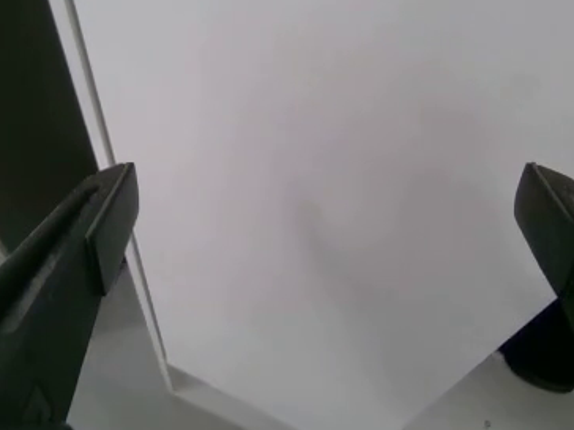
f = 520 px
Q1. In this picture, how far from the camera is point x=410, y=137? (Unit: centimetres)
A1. 28.7 cm

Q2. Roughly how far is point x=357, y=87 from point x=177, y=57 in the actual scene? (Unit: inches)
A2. 4.4 in

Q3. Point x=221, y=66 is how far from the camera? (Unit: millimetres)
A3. 301 mm

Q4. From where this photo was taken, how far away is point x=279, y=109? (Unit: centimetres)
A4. 30.6 cm

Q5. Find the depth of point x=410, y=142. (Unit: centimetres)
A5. 28.9 cm

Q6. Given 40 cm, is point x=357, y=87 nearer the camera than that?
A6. yes

